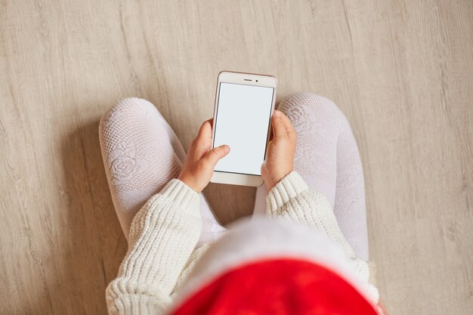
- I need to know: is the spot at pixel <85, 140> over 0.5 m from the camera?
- yes
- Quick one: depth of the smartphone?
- 0.852 m
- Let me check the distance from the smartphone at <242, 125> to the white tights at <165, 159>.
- 0.111 m
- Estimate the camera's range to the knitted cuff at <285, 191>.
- 0.798 m
